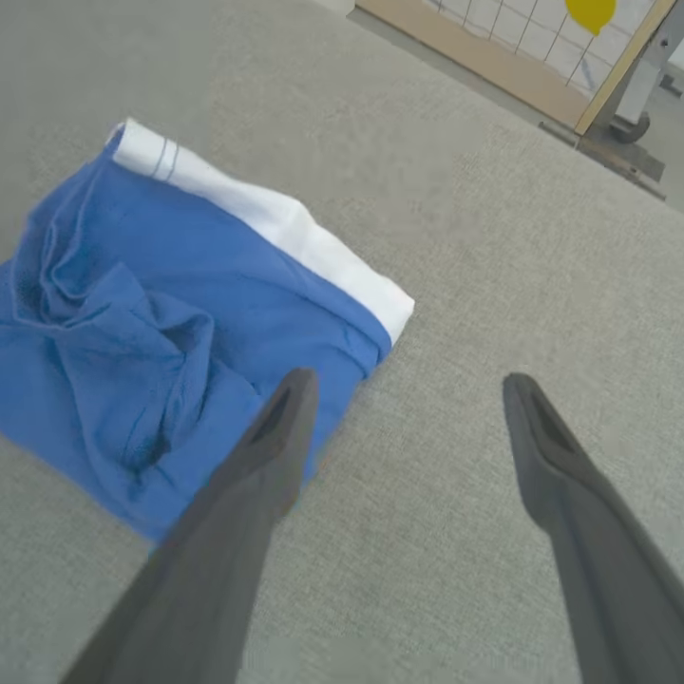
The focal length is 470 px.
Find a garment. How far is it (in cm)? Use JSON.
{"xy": [119, 345], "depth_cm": 16.8}
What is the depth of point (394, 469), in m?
0.22
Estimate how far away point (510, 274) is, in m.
0.27
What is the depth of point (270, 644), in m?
0.19
